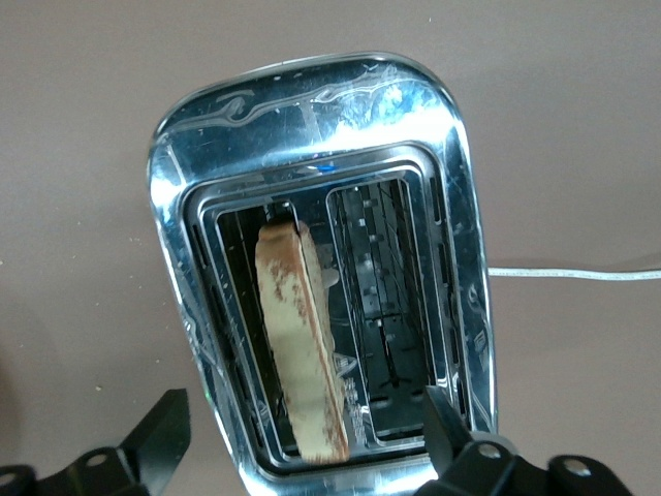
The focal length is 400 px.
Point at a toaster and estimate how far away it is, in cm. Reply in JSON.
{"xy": [343, 145], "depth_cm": 17.1}
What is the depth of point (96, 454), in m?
0.104
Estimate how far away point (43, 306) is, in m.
0.387
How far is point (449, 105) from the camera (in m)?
0.170
